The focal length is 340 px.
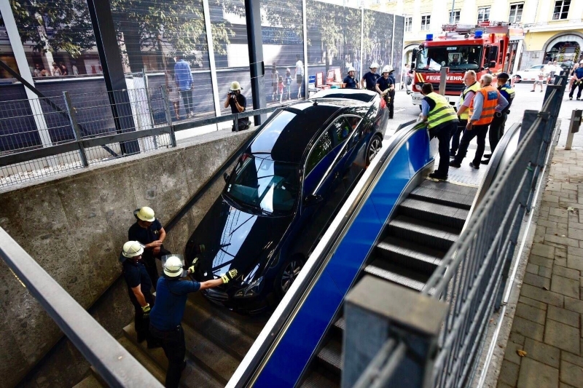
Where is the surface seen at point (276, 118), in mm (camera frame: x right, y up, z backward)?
(-273, 1385, -6273)

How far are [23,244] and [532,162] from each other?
6.13 meters

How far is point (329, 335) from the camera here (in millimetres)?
4051

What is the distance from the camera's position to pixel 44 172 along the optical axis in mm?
4957

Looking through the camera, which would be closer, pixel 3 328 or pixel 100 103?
pixel 3 328

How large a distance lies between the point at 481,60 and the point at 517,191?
36.9 ft

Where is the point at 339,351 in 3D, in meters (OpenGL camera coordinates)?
(0.55, -1.77, -3.87)

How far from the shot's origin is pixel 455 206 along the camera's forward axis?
4.73 meters

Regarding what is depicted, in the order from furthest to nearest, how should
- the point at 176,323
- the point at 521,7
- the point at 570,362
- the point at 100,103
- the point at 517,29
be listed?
1. the point at 521,7
2. the point at 517,29
3. the point at 100,103
4. the point at 176,323
5. the point at 570,362

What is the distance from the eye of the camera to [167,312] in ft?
13.2

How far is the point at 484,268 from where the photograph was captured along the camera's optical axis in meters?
1.84

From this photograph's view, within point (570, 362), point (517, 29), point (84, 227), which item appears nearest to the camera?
point (570, 362)

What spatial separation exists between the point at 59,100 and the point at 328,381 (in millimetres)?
6954

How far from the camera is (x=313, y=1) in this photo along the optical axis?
539 inches

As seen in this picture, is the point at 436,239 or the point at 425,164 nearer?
the point at 436,239

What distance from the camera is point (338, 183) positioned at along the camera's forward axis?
16.9 ft

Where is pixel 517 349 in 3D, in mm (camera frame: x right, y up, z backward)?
(1993, -1371, -3033)

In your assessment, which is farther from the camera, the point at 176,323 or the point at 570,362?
the point at 176,323

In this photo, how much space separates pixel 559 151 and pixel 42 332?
1126cm

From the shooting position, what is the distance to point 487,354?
282 cm

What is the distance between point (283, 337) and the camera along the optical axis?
338 centimetres

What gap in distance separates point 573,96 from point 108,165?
803 inches

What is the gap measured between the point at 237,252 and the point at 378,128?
3.51 meters
